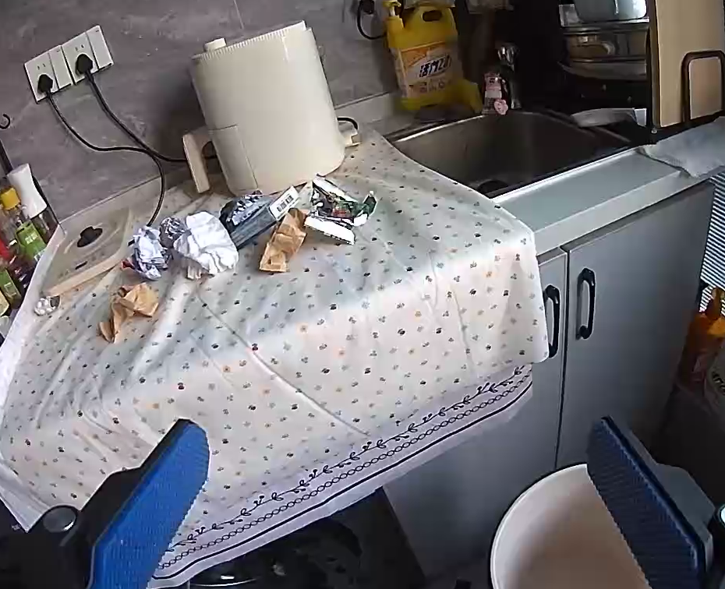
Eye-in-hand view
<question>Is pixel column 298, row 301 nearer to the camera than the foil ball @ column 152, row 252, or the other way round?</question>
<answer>pixel column 298, row 301</answer>
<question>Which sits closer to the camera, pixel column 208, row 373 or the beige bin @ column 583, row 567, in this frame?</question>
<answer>pixel column 208, row 373</answer>
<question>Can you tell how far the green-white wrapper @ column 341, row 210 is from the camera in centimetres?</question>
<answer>58.9 cm</answer>
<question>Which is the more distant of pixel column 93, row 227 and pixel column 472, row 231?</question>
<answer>pixel column 93, row 227</answer>
